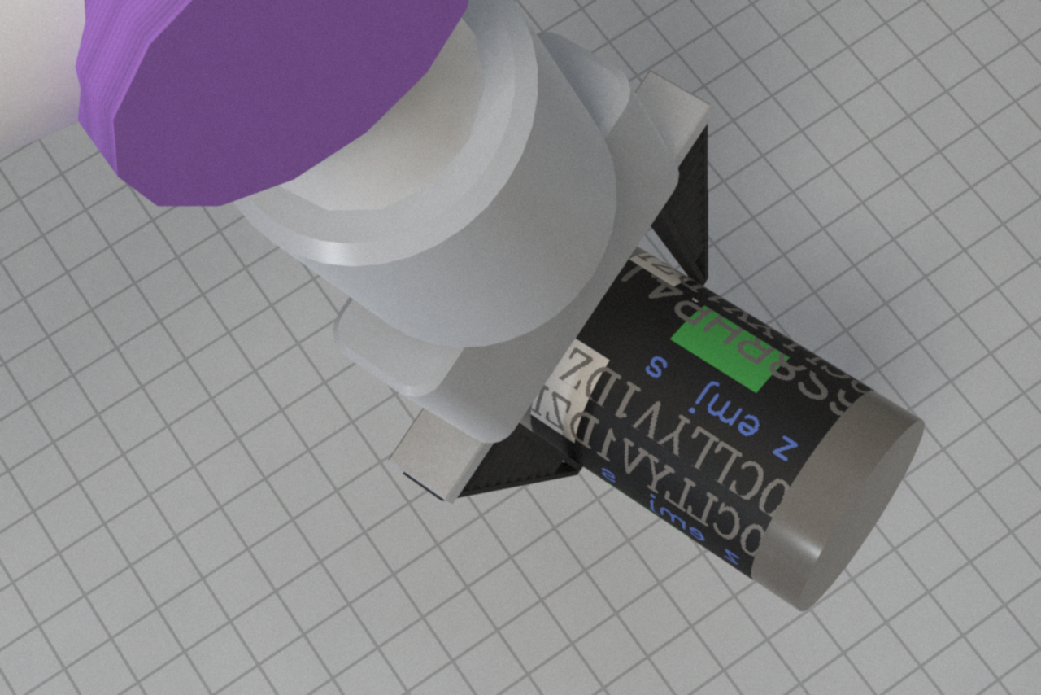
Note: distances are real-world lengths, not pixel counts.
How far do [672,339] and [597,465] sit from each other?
0.042m

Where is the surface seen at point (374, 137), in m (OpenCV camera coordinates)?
(-0.022, -0.031, 0.273)

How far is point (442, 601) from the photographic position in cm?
67.5

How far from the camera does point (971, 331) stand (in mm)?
708

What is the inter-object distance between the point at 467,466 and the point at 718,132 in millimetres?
360

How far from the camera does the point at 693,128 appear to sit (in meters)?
0.418

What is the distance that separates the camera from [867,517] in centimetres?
49.5

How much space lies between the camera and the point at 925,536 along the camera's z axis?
26.74 inches

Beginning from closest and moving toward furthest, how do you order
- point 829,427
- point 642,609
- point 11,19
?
point 11,19 < point 829,427 < point 642,609

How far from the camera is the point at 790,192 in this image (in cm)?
73.2

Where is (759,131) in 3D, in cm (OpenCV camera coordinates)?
(9.7, -8.8, 74.2)

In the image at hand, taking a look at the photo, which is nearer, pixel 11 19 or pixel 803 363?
pixel 11 19

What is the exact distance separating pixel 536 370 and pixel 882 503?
145 mm

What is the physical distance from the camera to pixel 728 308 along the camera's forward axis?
1.627 ft

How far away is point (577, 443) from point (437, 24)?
0.265 metres

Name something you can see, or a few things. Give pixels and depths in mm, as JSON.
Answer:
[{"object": "bottle", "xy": [726, 430], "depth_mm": 471}]

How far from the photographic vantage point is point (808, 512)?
1.516ft

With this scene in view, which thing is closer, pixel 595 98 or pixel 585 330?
pixel 595 98
